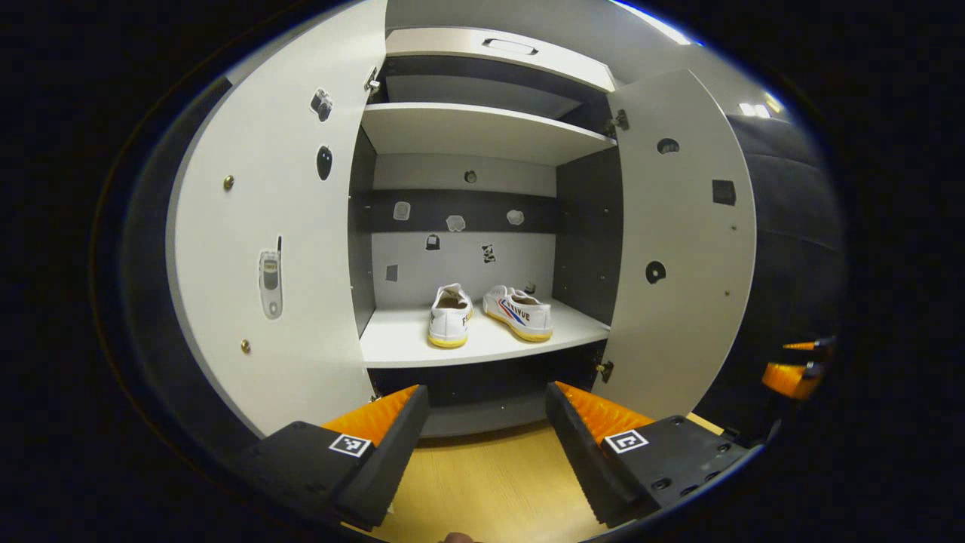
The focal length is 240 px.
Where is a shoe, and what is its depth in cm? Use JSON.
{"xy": [450, 314], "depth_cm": 37.1}
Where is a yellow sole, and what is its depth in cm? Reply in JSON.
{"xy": [534, 338], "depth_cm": 38.5}
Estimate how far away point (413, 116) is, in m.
0.337
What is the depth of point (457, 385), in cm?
52.3
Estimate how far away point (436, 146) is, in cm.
48.8
